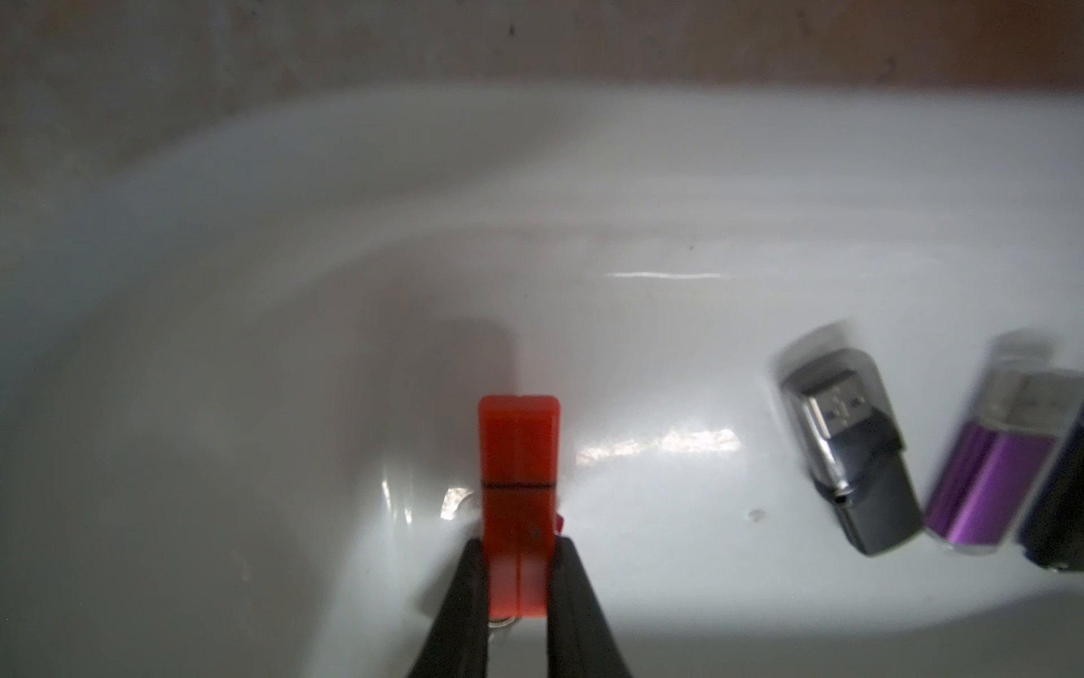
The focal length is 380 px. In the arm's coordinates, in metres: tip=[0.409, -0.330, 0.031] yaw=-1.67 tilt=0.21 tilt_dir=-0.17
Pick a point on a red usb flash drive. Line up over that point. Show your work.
Red usb flash drive: at (520, 451)
Where the gripper would land: (530, 554)
Offset right in the image ≈ -0.002 m
Offset up in the image ≈ 0.032 m
Image right, in the arm's axes = (cos(yaw), sin(yaw)) = (cos(-1.67), sin(-1.67)) = (-0.099, -0.995)
Image up, in the arm's axes = (-sin(yaw), cos(yaw)) = (0.995, -0.099)
Move = offset right · image right + offset up · image up = -0.002 · (-0.099, -0.995) + 0.032 · (0.995, -0.099) = (0.032, -0.001) m
New position = tip + move = (0.409, -0.330) + (0.032, -0.001) = (0.441, -0.331) m
Length of the move = √(0.032² + (-0.001)²) = 0.032 m
Lined up before the move (within 0.02 m)? 0.032 ≥ 0.02, so no
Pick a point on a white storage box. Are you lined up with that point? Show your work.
White storage box: at (587, 175)
Where the gripper would land: (530, 554)
Offset right in the image ≈ 0.013 m
Offset up in the image ≈ 0.085 m
Image right, in the arm's axes = (cos(yaw), sin(yaw)) = (cos(-1.67), sin(-1.67)) = (-0.099, -0.995)
Image up, in the arm's axes = (-sin(yaw), cos(yaw)) = (0.995, -0.099)
Move = offset right · image right + offset up · image up = 0.013 · (-0.099, -0.995) + 0.085 · (0.995, -0.099) = (0.083, -0.021) m
New position = tip + move = (0.409, -0.330) + (0.083, -0.021) = (0.492, -0.351) m
Length of the move = √(0.083² + (-0.021)²) = 0.086 m
Lined up (within 0.02 m)? 0.086 ≥ 0.02, so no
